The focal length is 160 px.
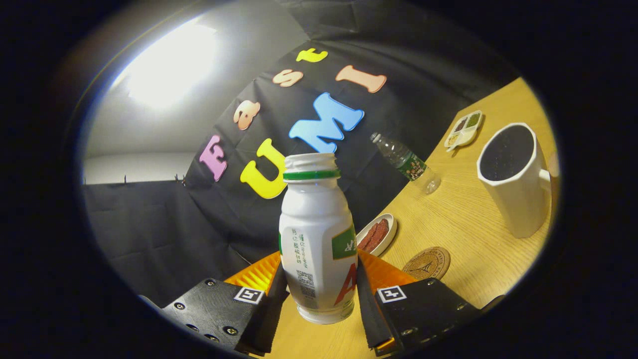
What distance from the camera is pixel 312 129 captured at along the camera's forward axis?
76.2 centimetres

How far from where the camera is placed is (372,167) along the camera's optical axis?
0.695m

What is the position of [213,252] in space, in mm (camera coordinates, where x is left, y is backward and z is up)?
(625, -698, -433)

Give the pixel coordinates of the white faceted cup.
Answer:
(514, 179)

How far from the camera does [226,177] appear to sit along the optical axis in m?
0.876

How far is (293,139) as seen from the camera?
78.7 cm

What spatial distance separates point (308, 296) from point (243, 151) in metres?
0.953

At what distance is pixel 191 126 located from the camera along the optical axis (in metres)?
1.001

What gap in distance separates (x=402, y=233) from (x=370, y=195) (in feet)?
1.422

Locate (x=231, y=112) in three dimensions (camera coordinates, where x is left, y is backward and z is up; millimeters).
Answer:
(655, -910, 596)

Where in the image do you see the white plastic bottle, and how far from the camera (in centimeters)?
(316, 239), 8.9 centimeters

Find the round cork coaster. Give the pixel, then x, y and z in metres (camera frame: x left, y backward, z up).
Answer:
(426, 263), at (-0.126, -0.149, -0.109)

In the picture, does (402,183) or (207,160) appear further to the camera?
(207,160)

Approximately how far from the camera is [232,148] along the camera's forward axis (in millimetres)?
883

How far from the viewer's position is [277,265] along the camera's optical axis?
10.4 cm

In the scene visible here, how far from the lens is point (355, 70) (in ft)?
2.230

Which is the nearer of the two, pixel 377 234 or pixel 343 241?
pixel 343 241

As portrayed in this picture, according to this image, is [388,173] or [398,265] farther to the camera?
[388,173]

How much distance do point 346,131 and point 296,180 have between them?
2.297ft

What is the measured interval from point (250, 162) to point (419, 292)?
36.73 inches
